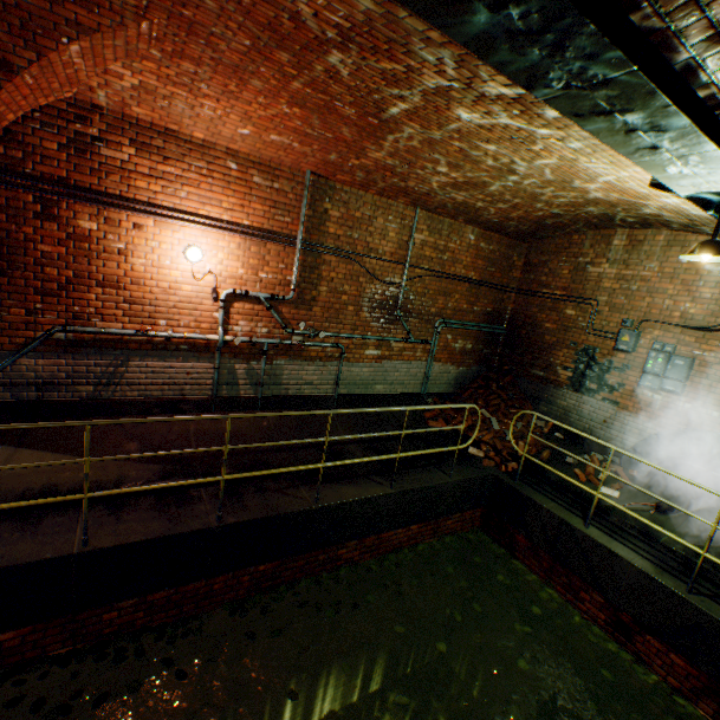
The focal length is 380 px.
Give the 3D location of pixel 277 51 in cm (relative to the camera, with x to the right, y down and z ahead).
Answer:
(-72, -268, 329)

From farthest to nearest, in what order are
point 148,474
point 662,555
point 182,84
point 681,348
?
point 681,348 > point 662,555 > point 148,474 > point 182,84

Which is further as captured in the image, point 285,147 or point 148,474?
point 285,147

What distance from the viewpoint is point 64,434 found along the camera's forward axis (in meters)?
5.01

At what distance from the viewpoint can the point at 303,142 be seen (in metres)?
5.15

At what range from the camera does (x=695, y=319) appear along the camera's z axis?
6.27 meters

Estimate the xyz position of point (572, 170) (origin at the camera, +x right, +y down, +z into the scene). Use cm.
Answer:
(259, -231, 458)

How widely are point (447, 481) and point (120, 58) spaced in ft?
22.2

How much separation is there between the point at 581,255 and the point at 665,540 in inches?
214

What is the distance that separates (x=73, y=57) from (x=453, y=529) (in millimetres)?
8040

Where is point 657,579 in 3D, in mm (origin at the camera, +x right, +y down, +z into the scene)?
(3746, 2762, 4708)

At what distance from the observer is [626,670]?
503cm

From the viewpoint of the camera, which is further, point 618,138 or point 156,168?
point 156,168

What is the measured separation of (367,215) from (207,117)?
2908mm

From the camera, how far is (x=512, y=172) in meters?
5.22

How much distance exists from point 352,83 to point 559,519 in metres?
6.37

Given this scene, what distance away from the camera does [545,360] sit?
851cm

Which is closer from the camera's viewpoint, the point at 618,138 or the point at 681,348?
the point at 618,138

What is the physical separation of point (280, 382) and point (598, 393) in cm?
626

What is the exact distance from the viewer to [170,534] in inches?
161

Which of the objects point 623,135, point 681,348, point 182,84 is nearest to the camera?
point 623,135

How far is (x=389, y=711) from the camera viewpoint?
686cm

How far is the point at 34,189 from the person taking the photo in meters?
4.49
